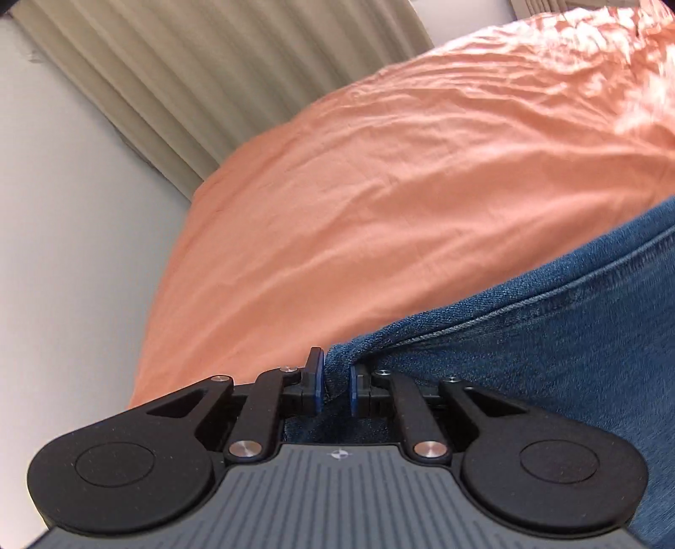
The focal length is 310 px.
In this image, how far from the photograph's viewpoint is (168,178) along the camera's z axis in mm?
1339

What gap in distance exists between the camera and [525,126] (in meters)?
0.34

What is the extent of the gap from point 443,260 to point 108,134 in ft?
5.14

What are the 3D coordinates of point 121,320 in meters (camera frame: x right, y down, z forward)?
(-0.735, 0.129, 0.871)

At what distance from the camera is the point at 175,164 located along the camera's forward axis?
134.4 cm

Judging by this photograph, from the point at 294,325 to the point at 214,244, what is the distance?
0.31 metres

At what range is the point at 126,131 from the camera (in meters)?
1.12

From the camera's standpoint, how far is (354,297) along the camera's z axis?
30.2cm

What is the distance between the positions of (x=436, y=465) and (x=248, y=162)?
2.580 ft

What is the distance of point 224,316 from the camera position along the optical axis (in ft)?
1.27

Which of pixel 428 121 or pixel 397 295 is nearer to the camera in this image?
pixel 397 295

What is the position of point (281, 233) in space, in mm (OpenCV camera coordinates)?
(-83, -68, 438)

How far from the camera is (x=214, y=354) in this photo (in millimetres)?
355

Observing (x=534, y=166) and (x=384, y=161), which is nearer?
(x=534, y=166)

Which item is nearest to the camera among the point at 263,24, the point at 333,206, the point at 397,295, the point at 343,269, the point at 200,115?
the point at 397,295

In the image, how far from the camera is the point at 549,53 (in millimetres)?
417

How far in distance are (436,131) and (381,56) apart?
40.02 inches

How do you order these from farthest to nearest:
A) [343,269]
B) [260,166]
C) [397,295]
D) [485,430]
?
[260,166] > [343,269] > [397,295] > [485,430]

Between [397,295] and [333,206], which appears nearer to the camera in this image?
[397,295]

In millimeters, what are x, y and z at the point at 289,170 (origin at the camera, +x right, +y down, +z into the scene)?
(-98, -213, 571)

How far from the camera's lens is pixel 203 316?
1.368 feet

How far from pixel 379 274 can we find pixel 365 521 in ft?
0.89

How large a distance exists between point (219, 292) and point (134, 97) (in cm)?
133.0
